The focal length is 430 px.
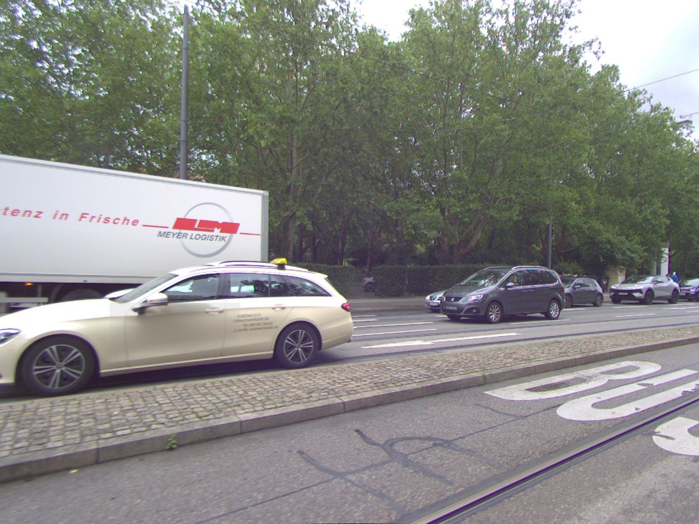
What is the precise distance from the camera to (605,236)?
115 ft

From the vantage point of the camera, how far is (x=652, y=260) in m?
38.0

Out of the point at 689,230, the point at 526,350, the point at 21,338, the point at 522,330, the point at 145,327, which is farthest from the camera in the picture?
the point at 689,230

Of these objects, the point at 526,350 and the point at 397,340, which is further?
the point at 397,340

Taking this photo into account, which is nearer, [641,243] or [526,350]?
[526,350]

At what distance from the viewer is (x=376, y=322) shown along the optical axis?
37.9 feet

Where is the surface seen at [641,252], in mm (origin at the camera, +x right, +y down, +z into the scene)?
(26243, -846, 38089)

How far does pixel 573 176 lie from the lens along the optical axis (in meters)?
38.6

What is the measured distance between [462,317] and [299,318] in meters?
7.89

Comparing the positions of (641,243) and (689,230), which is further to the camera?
(689,230)

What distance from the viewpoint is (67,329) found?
4.94m

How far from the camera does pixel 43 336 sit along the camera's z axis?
4.86 m

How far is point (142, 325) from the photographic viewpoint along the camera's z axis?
5.33 meters

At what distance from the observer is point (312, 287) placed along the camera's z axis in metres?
6.74

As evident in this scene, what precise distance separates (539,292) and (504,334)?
203 inches

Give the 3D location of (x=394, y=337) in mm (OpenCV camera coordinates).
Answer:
(941, 1511, 8881)

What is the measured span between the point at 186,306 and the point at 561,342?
6.53m

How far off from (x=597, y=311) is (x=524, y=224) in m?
27.0

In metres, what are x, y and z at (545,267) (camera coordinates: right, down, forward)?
(15.97, 0.46, 34.79)

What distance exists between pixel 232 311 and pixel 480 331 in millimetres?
6288

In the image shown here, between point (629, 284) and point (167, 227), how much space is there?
80.4 feet

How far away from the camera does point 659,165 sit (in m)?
42.1

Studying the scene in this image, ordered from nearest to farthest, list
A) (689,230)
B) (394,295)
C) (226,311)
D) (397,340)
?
(226,311) < (397,340) < (394,295) < (689,230)
